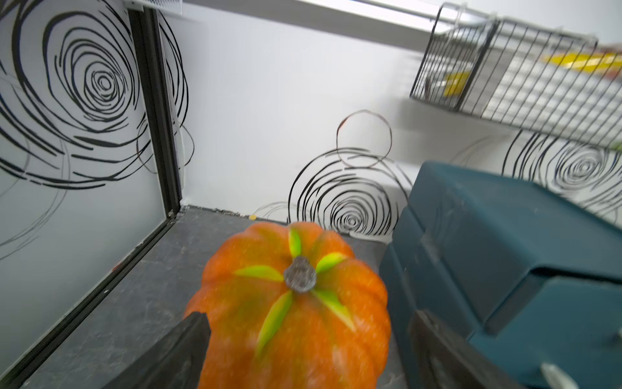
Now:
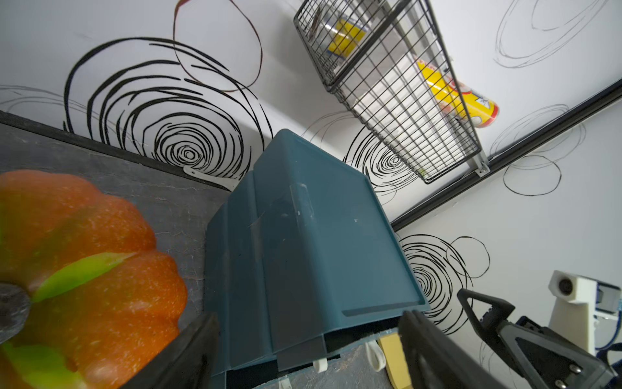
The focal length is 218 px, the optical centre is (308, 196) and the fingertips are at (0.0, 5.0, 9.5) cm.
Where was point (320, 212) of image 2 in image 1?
[484, 199]
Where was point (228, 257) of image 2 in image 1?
[407, 277]
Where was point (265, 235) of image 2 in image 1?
[437, 240]
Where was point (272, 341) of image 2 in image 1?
[476, 312]
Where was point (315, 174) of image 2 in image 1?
[468, 180]
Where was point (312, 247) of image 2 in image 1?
[487, 218]
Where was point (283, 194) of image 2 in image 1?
[442, 198]
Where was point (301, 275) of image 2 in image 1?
[484, 242]
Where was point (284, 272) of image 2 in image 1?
[467, 250]
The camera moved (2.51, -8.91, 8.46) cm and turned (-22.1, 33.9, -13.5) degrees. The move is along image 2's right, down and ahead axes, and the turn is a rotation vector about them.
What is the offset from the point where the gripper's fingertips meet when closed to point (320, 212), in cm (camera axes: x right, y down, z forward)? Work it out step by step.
Same point in image 1: (484, 199)
Lens distortion: small
With the camera's turn undone = (484, 199) rotated by (22.1, -33.9, 13.5) degrees = (335, 140)
Shift in y = 140 - 212 = -72 px
Pixels from centre = 140 - 196 = -56 px
Depth = (focal length * move down - pixels from centre * move ahead) / shift = (218 * (-8.91) - (-56) * 8.46) / (-72) = (-1942.38 - (-473.76)) / (-72) = -1468.62 / (-72) = 20.4 cm
Right of the camera = (x - centre x) * depth / focal length = (320 - 308) * 20.4 / 218 = 1.1 cm
Down from the camera = (y - centre y) * depth / focal length = (212 - 196) * 20.4 / 218 = 1.5 cm
Offset = (right, down, depth) - fingertips = (1.1, 1.5, 20.4) - (0.0, 5.0, 9.5) = (1.1, -3.5, 10.9) cm
Would the fingertips close on that exact spot? no
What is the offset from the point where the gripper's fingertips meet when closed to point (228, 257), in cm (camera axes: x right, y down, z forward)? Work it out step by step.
Same point in image 1: (407, 277)
Lens distortion: small
With the camera's turn undone = (407, 277) rotated by (22.1, -33.9, 13.5) degrees = (260, 189)
Shift in y = 189 - 257 = -68 px
Pixels from centre = 189 - 196 = -7 px
Depth = (focal length * move down - pixels from centre * move ahead) / shift = (218 * (-8.91) - (-7) * 8.46) / (-68) = (-1942.38 - (-59.22)) / (-68) = -1883.16 / (-68) = 27.7 cm
Right of the camera ~ -10.2 cm
Down from the camera ~ 7.3 cm
Offset = (right, down, depth) - fingertips = (-10.2, 7.3, 27.7) - (0.0, 5.0, 9.5) = (-10.2, 2.3, 18.2) cm
Would the fingertips close on that exact spot? no
